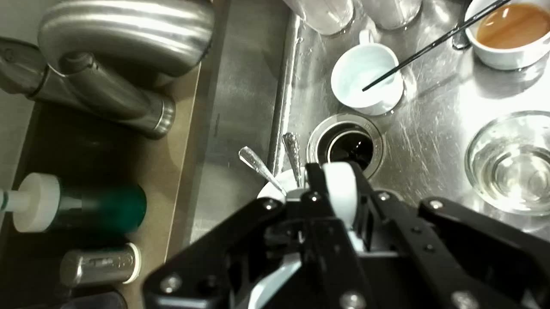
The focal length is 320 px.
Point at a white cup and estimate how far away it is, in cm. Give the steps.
Position in the image: (363, 63)
Opposite edges: (341, 56), (398, 102)
Span in the image = sqrt((398 - 341)^2 + (102 - 56)^2) = 73 px
Real span: about 10.1 cm
Distance = focal length * real span / span in the image = 320 * 10.1 / 73 = 44.3 cm
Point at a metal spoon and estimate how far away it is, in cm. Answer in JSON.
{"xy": [249, 157], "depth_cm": 45.2}
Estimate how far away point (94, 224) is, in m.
0.35
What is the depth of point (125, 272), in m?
0.36
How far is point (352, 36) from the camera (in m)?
0.51
